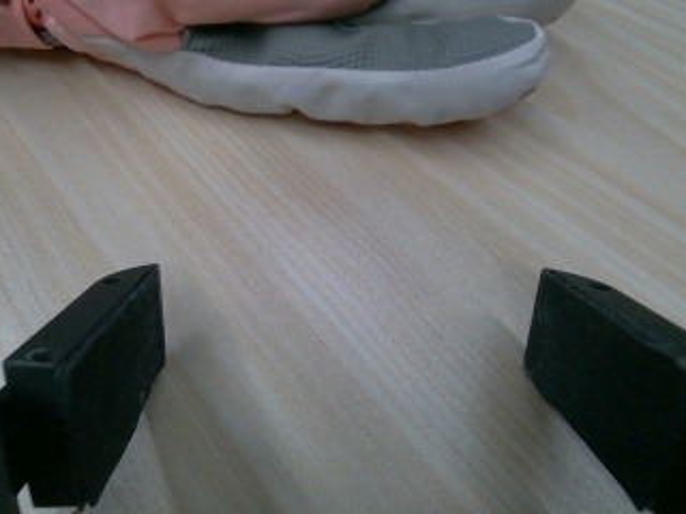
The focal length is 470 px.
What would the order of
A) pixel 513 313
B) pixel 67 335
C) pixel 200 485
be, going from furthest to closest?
pixel 513 313, pixel 200 485, pixel 67 335

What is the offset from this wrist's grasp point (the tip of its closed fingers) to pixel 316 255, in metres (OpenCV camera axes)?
(-0.005, -0.007, 0.004)

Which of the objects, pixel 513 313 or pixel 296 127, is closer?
pixel 513 313

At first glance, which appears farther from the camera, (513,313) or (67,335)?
(513,313)

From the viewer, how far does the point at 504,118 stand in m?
0.14

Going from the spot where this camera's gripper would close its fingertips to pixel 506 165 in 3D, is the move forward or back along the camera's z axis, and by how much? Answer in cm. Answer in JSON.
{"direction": "forward", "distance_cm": 2.4}

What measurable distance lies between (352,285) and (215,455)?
1.91 inches

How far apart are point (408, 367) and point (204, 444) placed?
0.153 ft

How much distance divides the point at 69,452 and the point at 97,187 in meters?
0.09

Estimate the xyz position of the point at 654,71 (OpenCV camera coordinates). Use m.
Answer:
(0.101, -0.060, 0.161)

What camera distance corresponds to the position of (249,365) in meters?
0.10

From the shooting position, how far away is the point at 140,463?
90 mm

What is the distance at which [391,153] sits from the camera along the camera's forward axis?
0.14 m

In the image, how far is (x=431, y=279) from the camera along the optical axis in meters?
0.12

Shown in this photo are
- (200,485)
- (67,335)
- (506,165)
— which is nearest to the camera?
(67,335)

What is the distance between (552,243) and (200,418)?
3.78 inches

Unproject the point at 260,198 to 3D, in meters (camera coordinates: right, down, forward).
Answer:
(-0.022, -0.016, 0.124)

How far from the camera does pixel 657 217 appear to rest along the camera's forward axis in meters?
0.13

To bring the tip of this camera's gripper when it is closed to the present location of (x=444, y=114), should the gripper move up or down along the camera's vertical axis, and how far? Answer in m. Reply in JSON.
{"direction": "up", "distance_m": 0.045}

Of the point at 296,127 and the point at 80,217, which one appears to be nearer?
the point at 80,217

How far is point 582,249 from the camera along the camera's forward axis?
12.5cm

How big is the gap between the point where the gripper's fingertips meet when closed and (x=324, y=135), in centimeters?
4.8

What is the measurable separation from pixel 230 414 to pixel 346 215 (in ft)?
0.19

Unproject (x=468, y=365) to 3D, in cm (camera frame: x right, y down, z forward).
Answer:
(2.8, 2.4, 10.7)

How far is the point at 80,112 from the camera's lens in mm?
134

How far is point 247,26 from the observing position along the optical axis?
0.13m

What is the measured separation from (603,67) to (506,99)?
0.182ft
